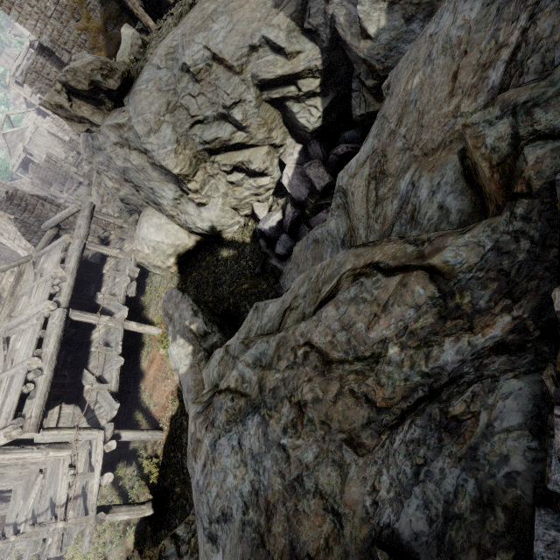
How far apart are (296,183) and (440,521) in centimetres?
915

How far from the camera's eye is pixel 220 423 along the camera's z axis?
8.09 feet

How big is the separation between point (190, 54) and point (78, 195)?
3032 cm

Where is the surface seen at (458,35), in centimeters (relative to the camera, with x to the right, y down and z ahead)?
(192, -262, 300)

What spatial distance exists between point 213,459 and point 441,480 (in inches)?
69.3

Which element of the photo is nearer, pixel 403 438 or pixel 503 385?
pixel 503 385

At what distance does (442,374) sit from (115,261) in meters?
17.1

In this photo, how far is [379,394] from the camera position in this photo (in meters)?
1.73

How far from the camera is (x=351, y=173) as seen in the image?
14.0 feet

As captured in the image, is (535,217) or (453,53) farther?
(453,53)

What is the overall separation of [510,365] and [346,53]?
885 cm

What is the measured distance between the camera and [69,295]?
39.0 ft

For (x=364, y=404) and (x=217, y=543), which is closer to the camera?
(x=364, y=404)

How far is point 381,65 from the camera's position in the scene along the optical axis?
633 cm

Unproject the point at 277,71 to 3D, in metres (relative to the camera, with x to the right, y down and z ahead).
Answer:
(-0.06, -6.16, 8.27)

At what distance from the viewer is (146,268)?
15.7m

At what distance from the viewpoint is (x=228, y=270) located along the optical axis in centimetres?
1221

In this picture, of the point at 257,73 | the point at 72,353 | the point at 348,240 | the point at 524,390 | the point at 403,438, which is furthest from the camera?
the point at 72,353

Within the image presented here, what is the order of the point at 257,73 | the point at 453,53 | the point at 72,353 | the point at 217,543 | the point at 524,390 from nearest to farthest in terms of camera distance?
the point at 524,390, the point at 217,543, the point at 453,53, the point at 257,73, the point at 72,353

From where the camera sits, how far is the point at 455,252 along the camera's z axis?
1785 mm

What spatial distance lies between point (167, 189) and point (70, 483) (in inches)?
466

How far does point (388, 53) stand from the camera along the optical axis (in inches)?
241

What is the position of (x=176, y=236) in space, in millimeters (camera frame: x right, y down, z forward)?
(-5092, -2127, 13750)
